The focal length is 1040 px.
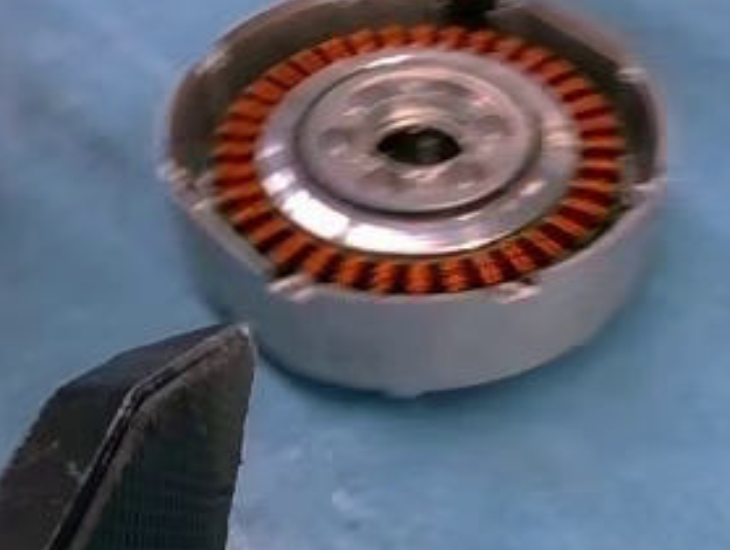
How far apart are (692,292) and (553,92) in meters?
0.044

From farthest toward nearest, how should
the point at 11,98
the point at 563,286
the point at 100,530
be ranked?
the point at 11,98 → the point at 563,286 → the point at 100,530

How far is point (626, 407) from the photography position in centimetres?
16.7

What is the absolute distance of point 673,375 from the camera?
17.1 cm

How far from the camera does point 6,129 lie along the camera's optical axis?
8.66 inches

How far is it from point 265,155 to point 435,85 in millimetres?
33

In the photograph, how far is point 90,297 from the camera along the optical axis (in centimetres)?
18.9

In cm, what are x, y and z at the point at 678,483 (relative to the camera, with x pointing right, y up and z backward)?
(4.9, -3.3, -15.8)

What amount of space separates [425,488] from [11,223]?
96 mm

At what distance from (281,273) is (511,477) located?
4.9 centimetres

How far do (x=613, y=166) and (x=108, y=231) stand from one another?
0.094 metres

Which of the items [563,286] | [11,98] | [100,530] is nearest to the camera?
[100,530]

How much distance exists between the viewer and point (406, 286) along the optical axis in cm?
16.6

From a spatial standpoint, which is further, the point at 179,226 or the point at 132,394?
the point at 179,226

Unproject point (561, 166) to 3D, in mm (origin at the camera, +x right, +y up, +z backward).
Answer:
(34, 19, -175)

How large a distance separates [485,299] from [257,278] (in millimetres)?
37

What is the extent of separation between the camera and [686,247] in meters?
0.188

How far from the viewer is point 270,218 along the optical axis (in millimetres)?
173

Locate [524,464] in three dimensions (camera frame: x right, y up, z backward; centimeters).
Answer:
(2.5, -3.0, -16.2)

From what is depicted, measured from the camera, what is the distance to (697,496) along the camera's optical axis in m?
0.156

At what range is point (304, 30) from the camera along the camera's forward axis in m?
0.204

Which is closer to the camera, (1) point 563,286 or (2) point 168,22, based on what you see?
(1) point 563,286
